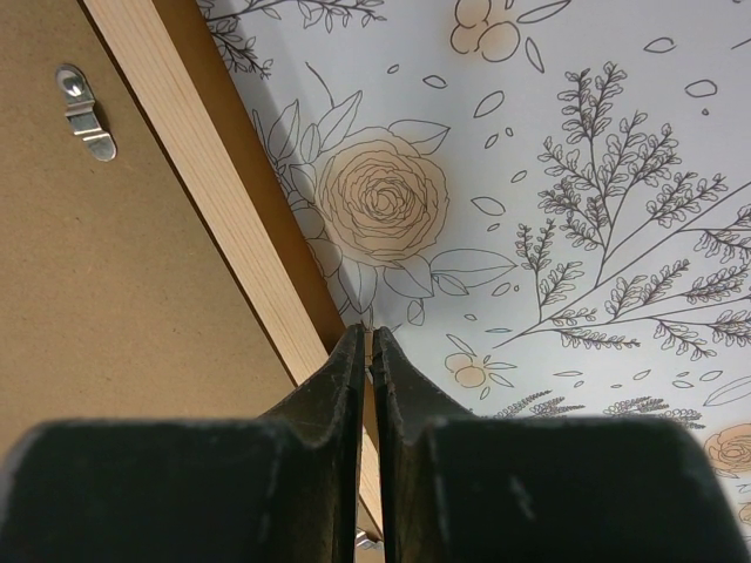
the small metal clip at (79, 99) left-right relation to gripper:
left
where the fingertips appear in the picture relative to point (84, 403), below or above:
above
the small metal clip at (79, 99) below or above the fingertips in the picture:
above
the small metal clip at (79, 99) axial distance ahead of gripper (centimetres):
3.3
